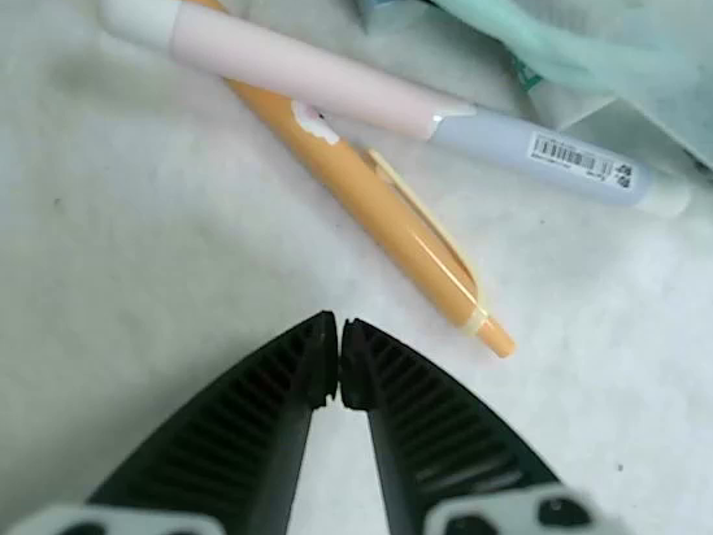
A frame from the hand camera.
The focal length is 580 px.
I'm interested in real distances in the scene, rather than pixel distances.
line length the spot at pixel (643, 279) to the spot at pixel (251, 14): 11.3 centimeters
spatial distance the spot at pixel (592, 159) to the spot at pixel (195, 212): 9.0 centimeters
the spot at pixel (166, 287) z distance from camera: 13.2 centimeters
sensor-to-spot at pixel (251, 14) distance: 13.9 centimeters
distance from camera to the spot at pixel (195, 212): 13.2 centimeters
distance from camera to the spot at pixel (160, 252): 13.2 centimeters
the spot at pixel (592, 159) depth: 13.1 centimeters
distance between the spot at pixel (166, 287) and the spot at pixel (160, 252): 0.8 centimeters
